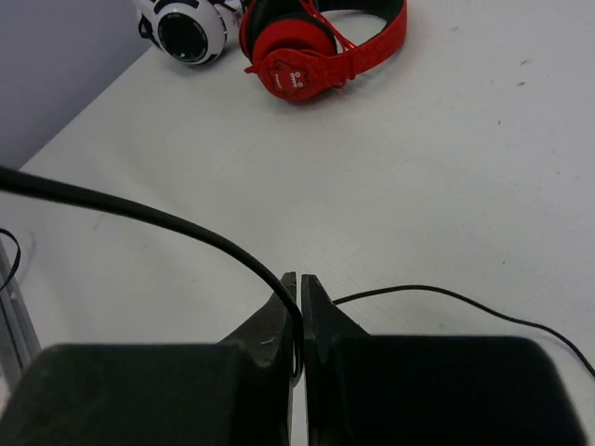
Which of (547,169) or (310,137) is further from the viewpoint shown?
(310,137)

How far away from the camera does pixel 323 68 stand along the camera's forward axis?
0.351m

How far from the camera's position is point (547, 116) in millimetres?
294

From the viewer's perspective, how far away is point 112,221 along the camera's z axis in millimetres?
429

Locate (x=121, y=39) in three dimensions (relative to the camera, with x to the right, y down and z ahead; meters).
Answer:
(-0.313, -0.323, 0.626)

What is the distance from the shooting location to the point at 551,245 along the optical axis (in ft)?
0.810

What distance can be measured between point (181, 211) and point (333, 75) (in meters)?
0.211

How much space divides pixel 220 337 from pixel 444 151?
0.246 m

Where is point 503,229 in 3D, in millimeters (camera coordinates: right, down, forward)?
(146, 2, 264)

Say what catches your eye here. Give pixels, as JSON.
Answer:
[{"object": "cable", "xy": [139, 212]}]

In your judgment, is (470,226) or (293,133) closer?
(470,226)

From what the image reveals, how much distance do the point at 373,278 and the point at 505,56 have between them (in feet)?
0.817

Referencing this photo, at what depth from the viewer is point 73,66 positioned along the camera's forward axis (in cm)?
60.1

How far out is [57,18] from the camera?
0.557 metres

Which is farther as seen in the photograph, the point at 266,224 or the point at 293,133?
the point at 293,133

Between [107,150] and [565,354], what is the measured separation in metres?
0.552

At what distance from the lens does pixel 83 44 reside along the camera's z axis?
23.37 inches

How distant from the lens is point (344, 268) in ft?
0.965
